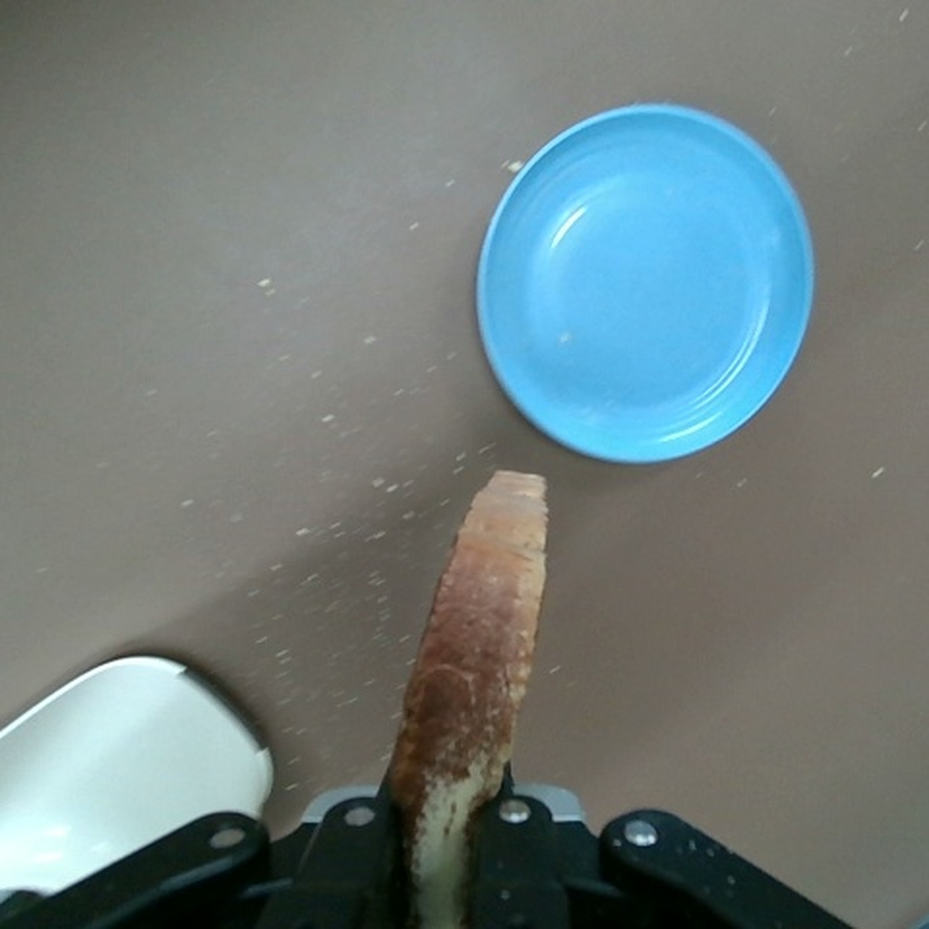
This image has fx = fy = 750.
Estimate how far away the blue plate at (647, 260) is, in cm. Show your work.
Physical size ≈ 19.9 cm
Edge pixels: (645, 105), (645, 461)
Apparent size = 461 − 105 = 356 px
Distance = focal length × physical size / apparent size = 750 × 19.9 / 356 = 41.9 cm
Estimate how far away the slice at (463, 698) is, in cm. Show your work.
Physical size ≈ 1.8 cm
Edge pixels: (409, 685), (518, 711)
Apparent size = √((518 − 409)² + (711 − 685)²) = 112 px
Distance = focal length × physical size / apparent size = 750 × 1.8 / 112 = 12.1 cm
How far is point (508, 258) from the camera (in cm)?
42.1
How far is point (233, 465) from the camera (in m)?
0.43
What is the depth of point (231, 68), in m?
0.39
